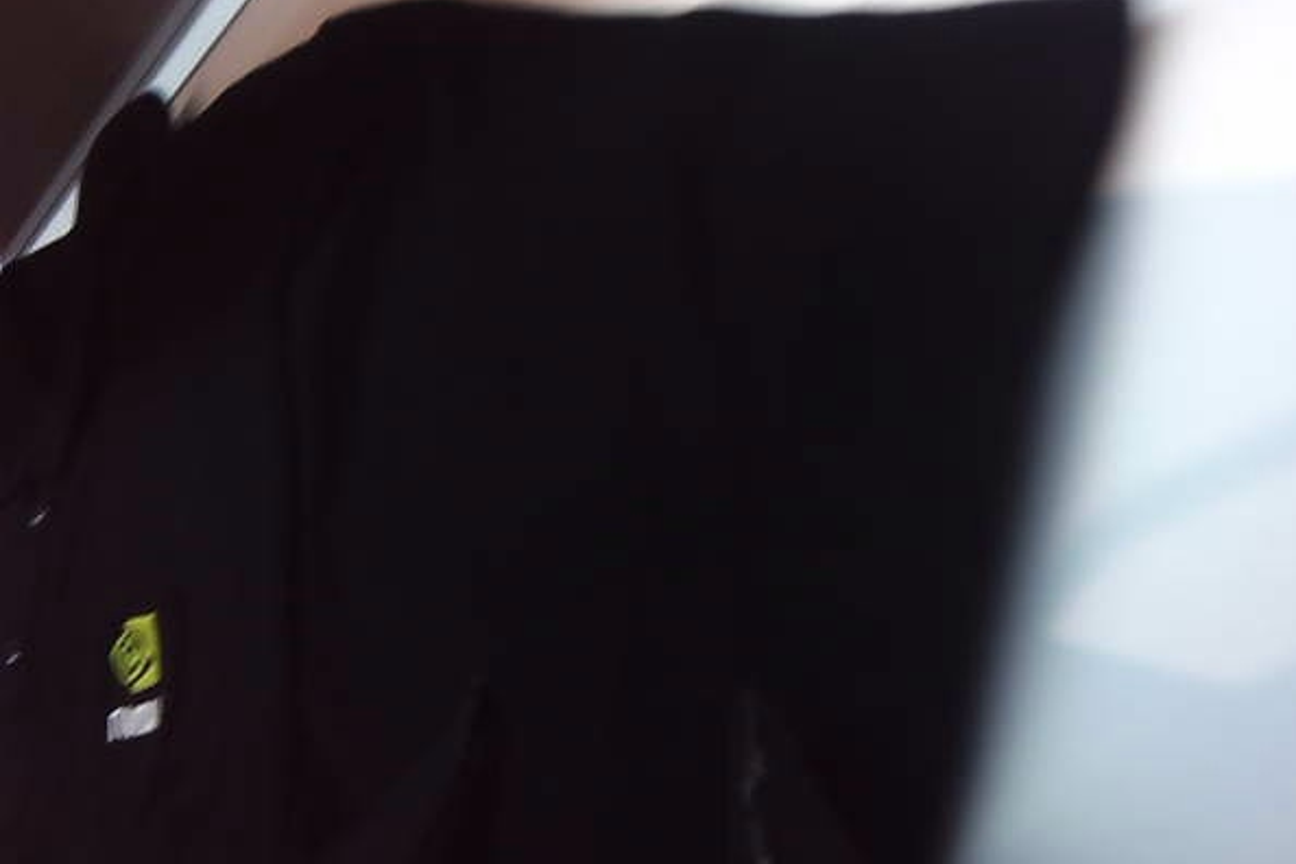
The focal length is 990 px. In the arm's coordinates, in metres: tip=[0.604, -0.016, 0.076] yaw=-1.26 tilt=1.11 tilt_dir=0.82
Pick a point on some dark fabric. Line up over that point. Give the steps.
Dark fabric: pixel (535, 382)
Going straight down, the gripper lands at: (786, 724)
Gap right in the picture ≈ -0.052 m
Gap up in the picture ≈ 0.050 m
Picture right, in the arm's axes = (cos(yaw), sin(yaw)) = (cos(-1.26), sin(-1.26)) = (0.306, -0.952)
Picture up, in the arm's axes = (-sin(yaw), cos(yaw)) = (0.952, 0.306)
Move = gap right × picture right + gap up × picture up = -0.052 × (0.306, -0.952) + 0.050 × (0.952, 0.306) = (0.032, 0.065) m
Goal = tip + move = (0.604, -0.016) + (0.032, 0.065) = (0.636, 0.049) m
Length of the move = √(0.032² + 0.065²) = 0.072 m
Lined up before the move (within 0.02 m)? 0.072 ≥ 0.02, so no
